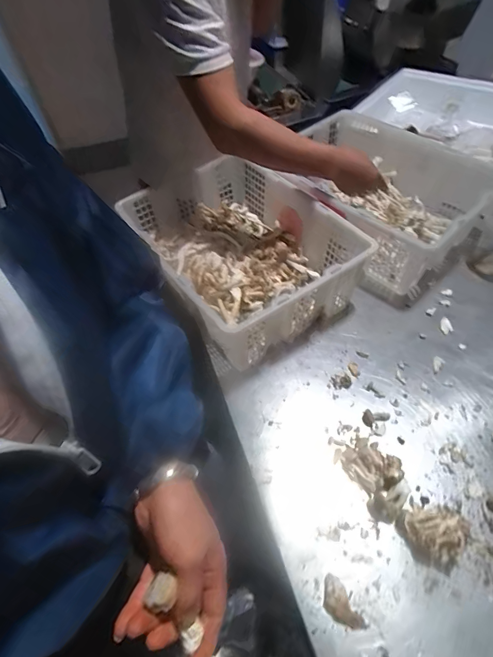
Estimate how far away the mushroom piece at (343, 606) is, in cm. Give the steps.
Edge pixels: (326, 574), (359, 629)
Real span ≈ 8.5 cm
Apparent span = √((359 − 326)² + (629 − 574)²) = 64 px
Focal length ≈ 370 px
Depth = focal length × real span ÷ apparent span = 370 × 8.5 ÷ 64 = 49.1 cm
